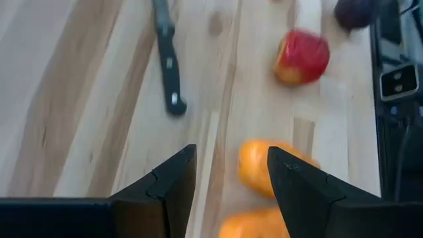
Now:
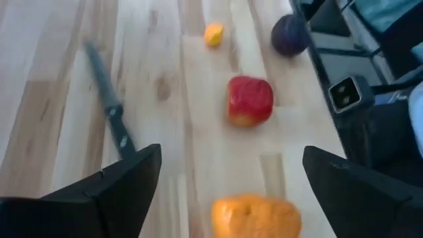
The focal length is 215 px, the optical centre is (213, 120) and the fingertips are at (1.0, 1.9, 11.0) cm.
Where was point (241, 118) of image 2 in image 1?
[291, 71]
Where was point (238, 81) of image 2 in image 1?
[299, 33]
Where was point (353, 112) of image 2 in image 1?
[401, 102]
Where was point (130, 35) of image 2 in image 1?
out of view
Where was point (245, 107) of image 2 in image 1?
[299, 61]
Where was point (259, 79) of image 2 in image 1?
[319, 37]
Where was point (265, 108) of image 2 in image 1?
[319, 67]
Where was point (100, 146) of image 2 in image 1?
[145, 61]
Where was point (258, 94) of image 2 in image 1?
[315, 50]
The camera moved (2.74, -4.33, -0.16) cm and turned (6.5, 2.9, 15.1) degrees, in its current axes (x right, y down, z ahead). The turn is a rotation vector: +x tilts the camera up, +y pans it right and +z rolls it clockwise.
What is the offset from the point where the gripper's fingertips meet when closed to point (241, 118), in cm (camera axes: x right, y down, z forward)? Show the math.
In image 1: (291, 71)
Lens distortion: small
With the camera's turn undone = (291, 71) rotated by (-6.5, -2.9, -15.1) degrees = (266, 80)
Parallax in y = 80 - 118 = -38 px
Pixels from centre = 80 - 120 = -40 px
Depth = (focal length * move down - pixels from centre * move ahead) / parallax = (215 * (-4.33) - (-40) * (-0.16)) / (-38) = (-930.95 - 6.4) / (-38) = -937.35 / (-38) = 24.7 cm
Right of the camera = (x - centre x) * depth / focal length = (241 - 213) * 24.7 / 215 = 3.2 cm
Down from the camera = (y - centre y) * depth / focal length = (118 - 120) * 24.7 / 215 = -0.2 cm
Offset = (right, down, depth) - fingertips = (3.2, -0.2, 24.7) - (1.0, 1.9, 11.0) = (2.2, -2.1, 13.7) cm
Between the fingers? no
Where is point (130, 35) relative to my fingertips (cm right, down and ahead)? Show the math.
In image 1: out of view, so can't triangulate
Depth by eye ≈ 30.2 cm
Right of the camera ≈ -11.7 cm
Down from the camera ≈ -12.1 cm
Offset = (right, down, depth) - fingertips = (-11.7, -12.1, 30.2) - (1.0, 1.9, 11.0) = (-12.7, -14.0, 19.2) cm
Between the fingers? no
